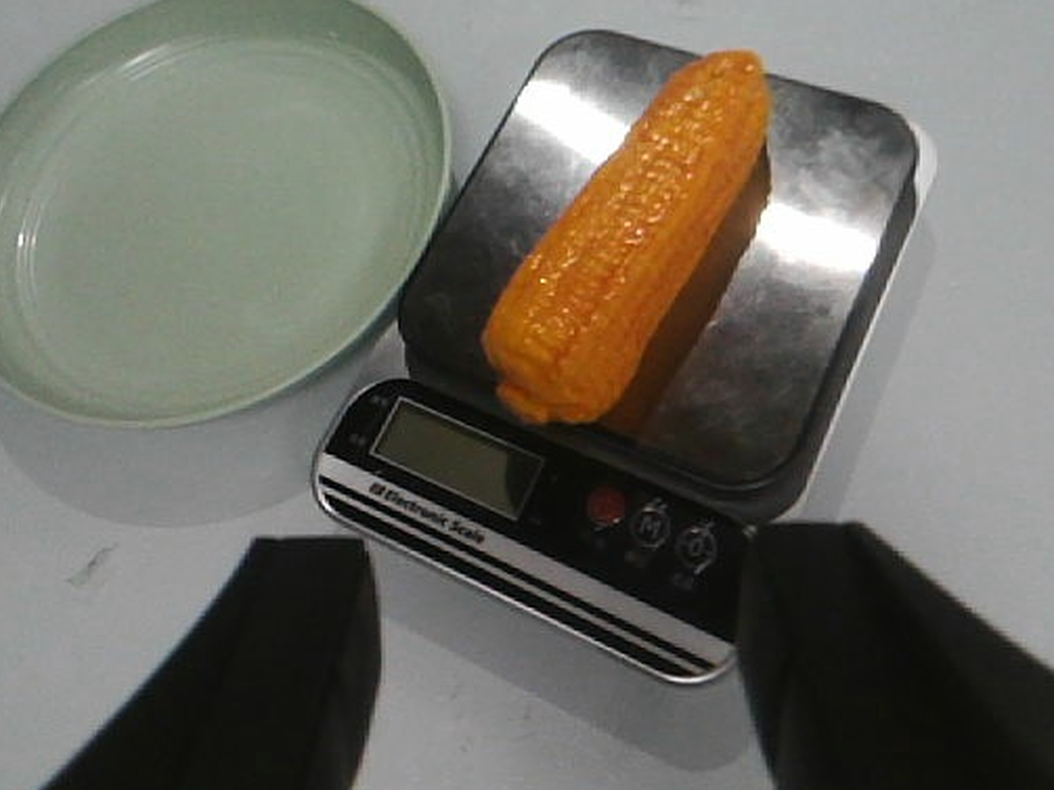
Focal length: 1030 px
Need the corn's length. Approx. 13.2 cm.
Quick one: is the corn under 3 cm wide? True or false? False.
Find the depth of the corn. Approx. 28.1 cm.
